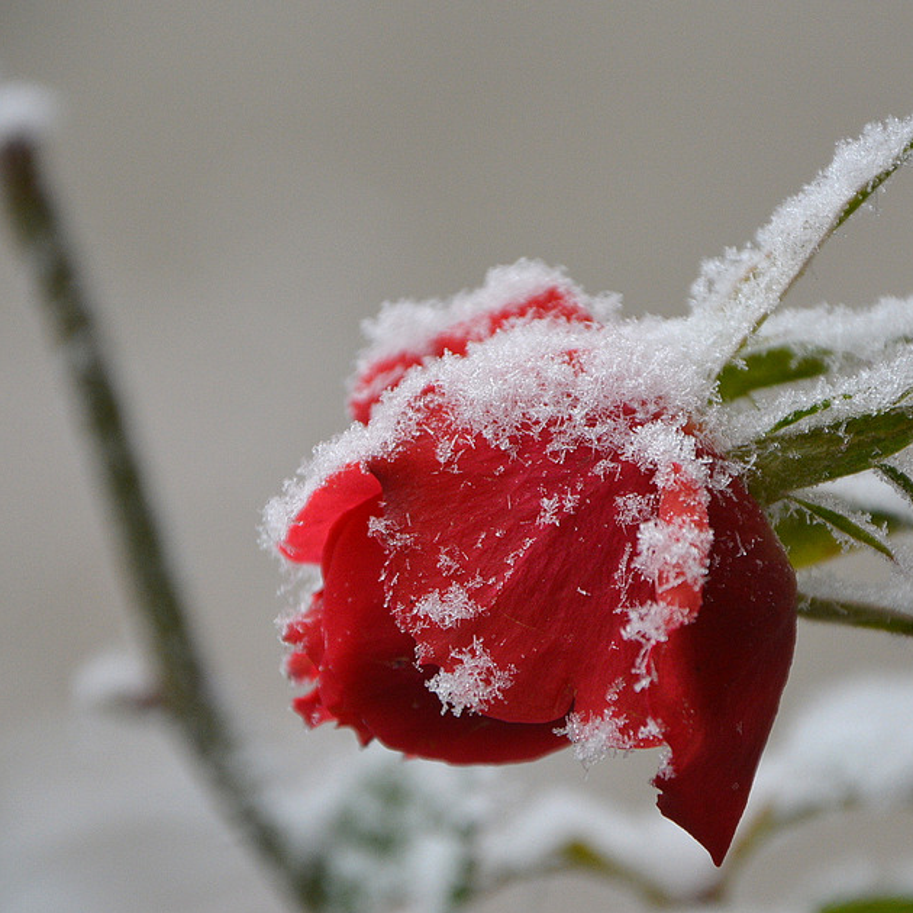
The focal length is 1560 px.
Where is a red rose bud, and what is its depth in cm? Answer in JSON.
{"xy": [541, 552], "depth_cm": 13.3}
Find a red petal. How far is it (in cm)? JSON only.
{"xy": [725, 673], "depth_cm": 13.5}
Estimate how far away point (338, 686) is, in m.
0.138
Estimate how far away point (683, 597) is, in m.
0.124
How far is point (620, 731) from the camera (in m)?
0.129
